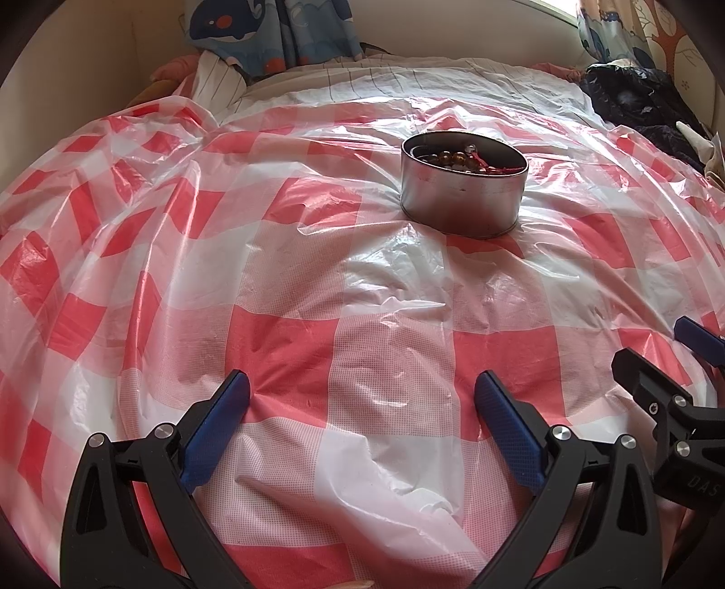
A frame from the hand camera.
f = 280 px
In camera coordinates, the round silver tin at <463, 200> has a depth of 16.3 cm.
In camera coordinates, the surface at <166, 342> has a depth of 12.0 cm.
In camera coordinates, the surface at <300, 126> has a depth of 33.2 cm.
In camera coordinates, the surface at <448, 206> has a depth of 17.0 cm.
